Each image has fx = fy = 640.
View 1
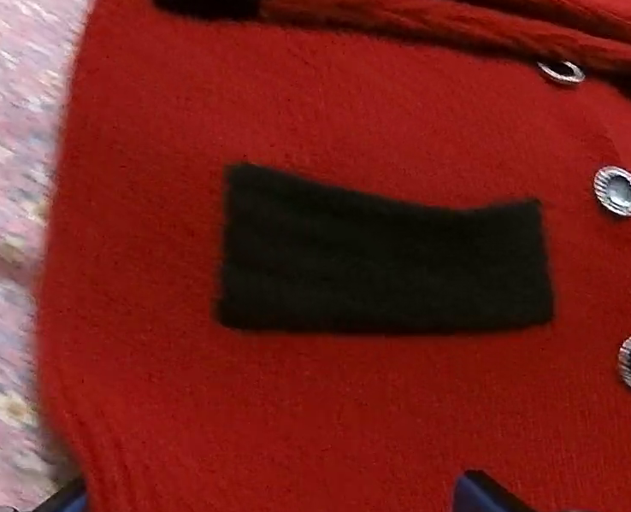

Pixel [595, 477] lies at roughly nineteen centimetres from the camera.
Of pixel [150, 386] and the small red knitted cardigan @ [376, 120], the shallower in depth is pixel [150, 386].
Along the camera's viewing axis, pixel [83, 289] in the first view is sixteen centimetres out.
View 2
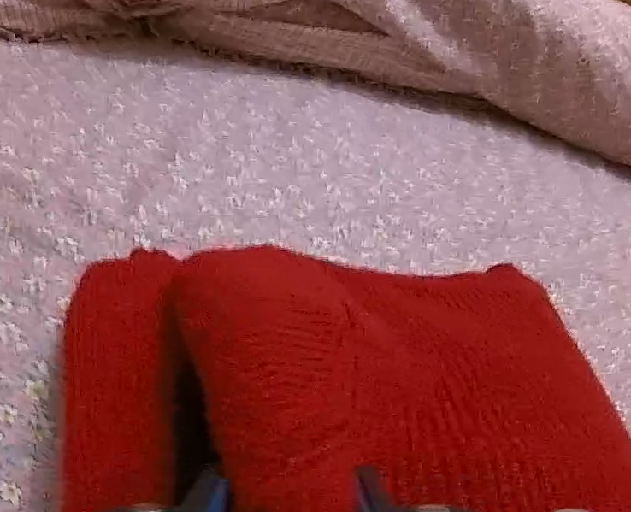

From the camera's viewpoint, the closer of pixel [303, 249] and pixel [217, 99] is pixel [303, 249].
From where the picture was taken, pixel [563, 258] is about forty-nine centimetres away.
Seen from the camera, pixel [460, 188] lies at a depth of fifty-two centimetres.
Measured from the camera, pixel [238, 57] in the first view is twenty-two centimetres away.
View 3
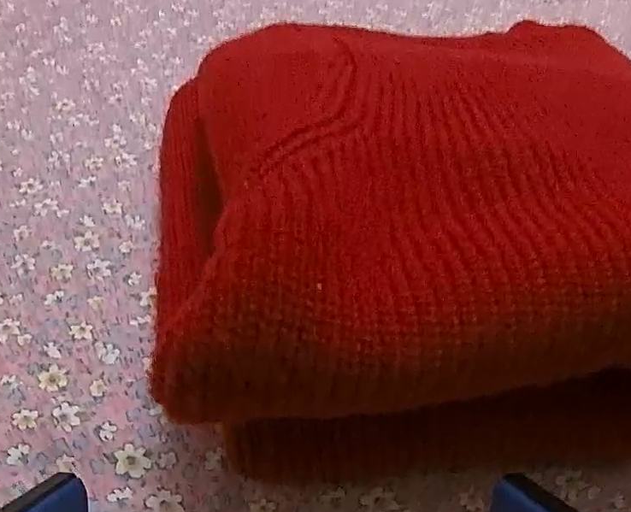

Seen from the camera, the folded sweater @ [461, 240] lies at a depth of fifteen centimetres.
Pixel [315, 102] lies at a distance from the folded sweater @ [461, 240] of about six centimetres.
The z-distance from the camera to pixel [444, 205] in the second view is forty-nine centimetres.
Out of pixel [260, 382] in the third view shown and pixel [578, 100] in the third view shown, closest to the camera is pixel [260, 382] in the third view shown.
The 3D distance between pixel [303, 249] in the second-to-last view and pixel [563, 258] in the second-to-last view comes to twenty-three centimetres.
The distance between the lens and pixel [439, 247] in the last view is fifteen centimetres.
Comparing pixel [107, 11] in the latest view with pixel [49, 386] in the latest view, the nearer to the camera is pixel [49, 386] in the latest view.
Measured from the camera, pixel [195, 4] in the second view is fifty-two centimetres away.
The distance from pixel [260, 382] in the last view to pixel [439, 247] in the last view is five centimetres.
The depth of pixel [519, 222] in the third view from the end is twenty-two centimetres.
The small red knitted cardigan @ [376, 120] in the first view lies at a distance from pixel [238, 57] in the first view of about five centimetres.
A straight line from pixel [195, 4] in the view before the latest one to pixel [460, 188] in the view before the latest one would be twenty-seven centimetres long.
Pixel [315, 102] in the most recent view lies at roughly nineteen centimetres from the camera.
